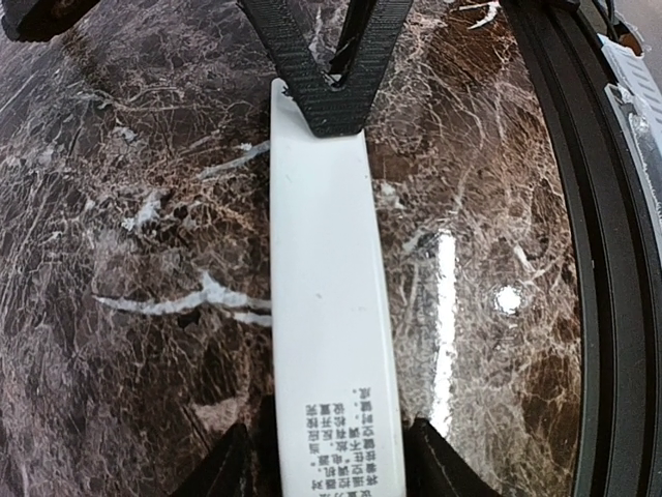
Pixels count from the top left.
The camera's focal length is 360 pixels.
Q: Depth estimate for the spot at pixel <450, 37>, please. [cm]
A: Approximately 16.2 centimeters.
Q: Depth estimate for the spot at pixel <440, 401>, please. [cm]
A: Approximately 10.0 centimeters.
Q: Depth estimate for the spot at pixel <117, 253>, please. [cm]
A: Approximately 11.9 centimeters.
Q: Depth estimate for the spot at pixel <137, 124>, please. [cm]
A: Approximately 14.1 centimeters.
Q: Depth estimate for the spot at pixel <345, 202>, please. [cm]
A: Approximately 9.5 centimeters.
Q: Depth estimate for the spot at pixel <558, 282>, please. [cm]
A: Approximately 11.3 centimeters.
